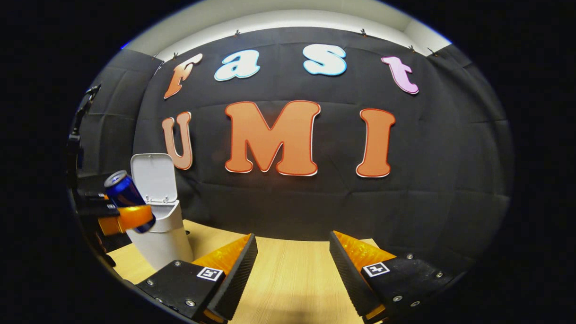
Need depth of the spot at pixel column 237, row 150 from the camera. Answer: 0.543 m
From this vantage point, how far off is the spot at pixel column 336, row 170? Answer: 0.521 m
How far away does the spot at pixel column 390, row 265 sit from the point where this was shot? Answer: 0.054 m
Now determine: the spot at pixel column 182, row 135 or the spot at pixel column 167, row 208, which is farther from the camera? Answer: the spot at pixel column 182, row 135
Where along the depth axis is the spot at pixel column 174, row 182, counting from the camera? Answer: 0.416 m
